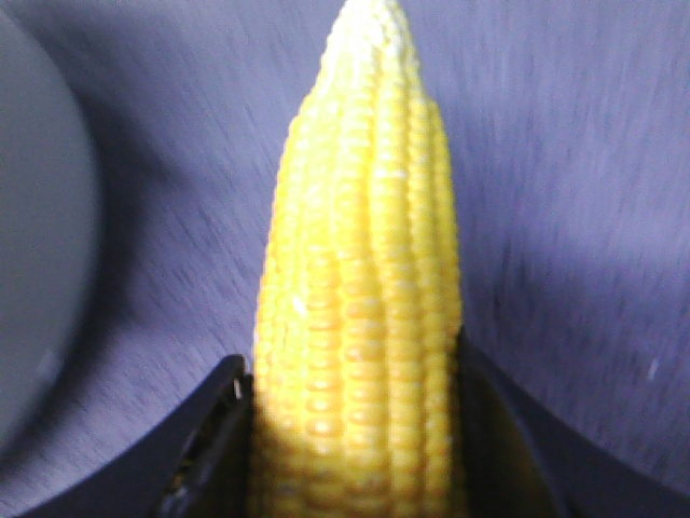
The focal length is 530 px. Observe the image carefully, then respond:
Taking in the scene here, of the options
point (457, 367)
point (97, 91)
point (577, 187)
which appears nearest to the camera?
point (457, 367)

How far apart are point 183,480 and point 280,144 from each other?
19.7 centimetres

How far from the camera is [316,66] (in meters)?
0.259

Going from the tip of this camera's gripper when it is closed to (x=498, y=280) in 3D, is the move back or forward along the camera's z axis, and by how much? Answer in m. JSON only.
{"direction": "forward", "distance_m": 0.092}

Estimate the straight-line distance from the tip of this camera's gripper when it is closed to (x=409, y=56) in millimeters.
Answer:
78

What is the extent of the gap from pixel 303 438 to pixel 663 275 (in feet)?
0.542

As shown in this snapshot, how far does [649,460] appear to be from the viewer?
0.179m

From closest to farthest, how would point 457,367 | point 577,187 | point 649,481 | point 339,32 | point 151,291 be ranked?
point 649,481, point 457,367, point 339,32, point 577,187, point 151,291

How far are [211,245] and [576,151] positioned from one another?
161mm

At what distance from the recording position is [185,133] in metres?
0.265

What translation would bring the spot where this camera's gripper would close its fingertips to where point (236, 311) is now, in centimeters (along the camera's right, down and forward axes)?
(-4.8, -0.4, 11.3)

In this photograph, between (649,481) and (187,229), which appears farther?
(187,229)

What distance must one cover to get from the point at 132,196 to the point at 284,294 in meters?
0.185

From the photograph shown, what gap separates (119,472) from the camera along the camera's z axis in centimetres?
7.0

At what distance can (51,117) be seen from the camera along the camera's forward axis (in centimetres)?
21.1

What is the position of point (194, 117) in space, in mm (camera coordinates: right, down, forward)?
(-74, -65, 267)

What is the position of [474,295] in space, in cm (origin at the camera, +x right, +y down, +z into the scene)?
(5.2, 1.9, 20.8)

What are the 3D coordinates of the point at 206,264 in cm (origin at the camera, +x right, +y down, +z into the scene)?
(-6.1, 0.8, 23.9)

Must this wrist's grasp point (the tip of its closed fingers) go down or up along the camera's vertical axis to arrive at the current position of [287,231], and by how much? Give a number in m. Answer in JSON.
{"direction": "up", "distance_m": 0.035}

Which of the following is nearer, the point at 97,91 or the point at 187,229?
the point at 187,229

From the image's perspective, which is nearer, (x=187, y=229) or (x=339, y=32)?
(x=339, y=32)

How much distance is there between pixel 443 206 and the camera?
0.114m

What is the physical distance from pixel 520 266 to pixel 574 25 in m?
0.111

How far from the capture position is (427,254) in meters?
0.104

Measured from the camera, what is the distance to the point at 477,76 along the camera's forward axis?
0.237 metres

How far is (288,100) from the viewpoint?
25.7 centimetres

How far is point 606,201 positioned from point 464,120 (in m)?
0.067
